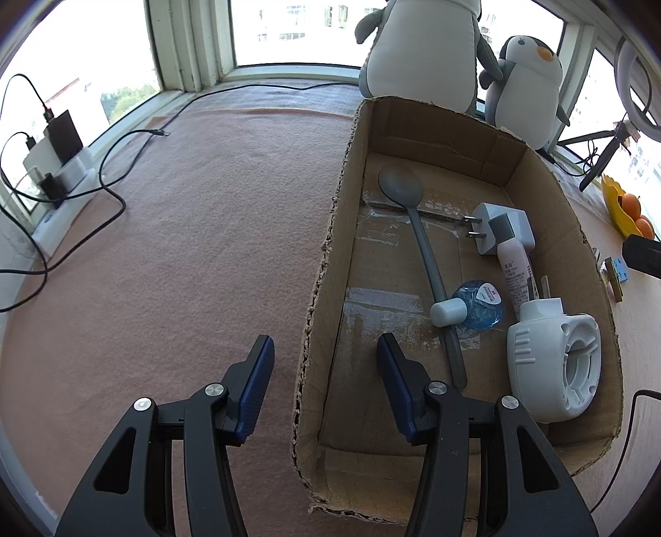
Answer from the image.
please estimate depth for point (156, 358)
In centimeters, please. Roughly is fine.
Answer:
12 cm
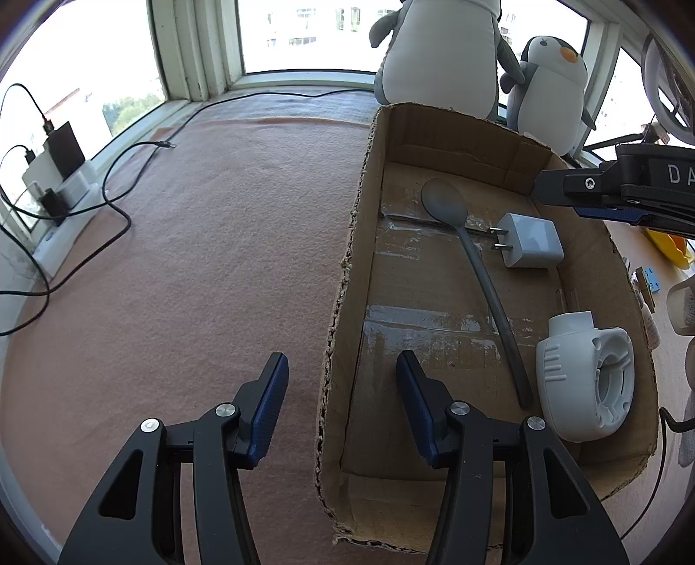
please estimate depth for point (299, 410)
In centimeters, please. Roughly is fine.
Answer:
12 cm
